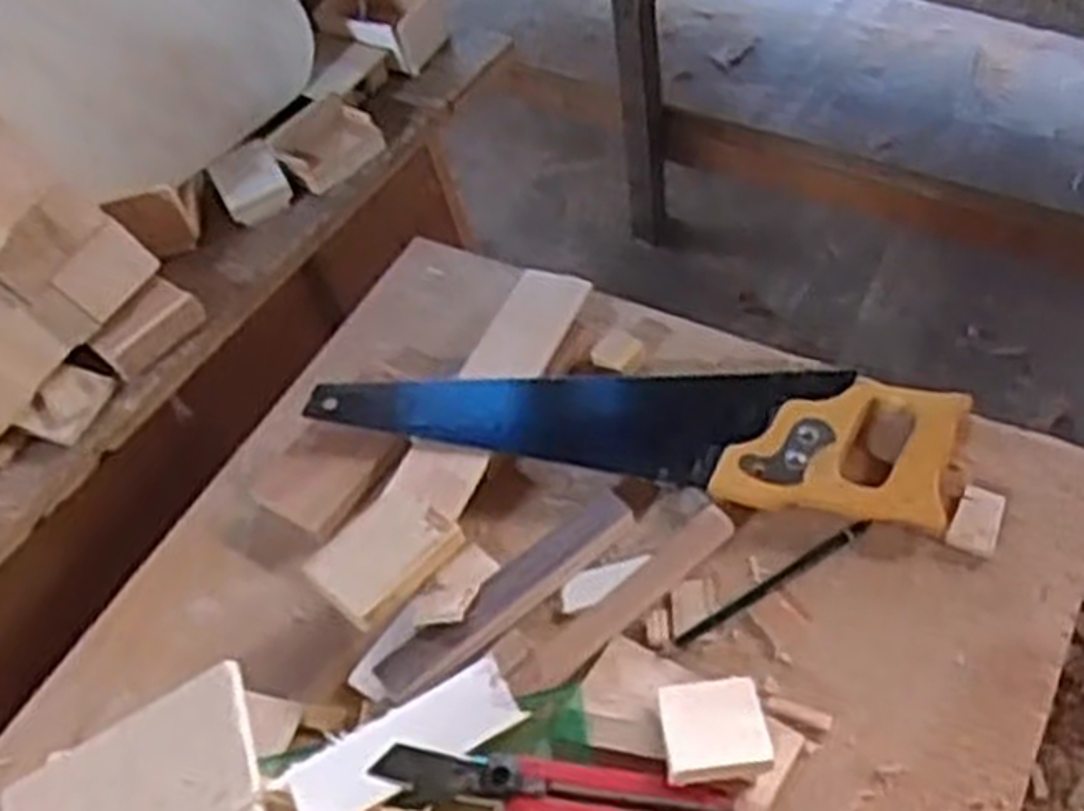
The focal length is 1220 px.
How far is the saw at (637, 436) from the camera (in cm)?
78.3
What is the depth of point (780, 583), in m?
0.704
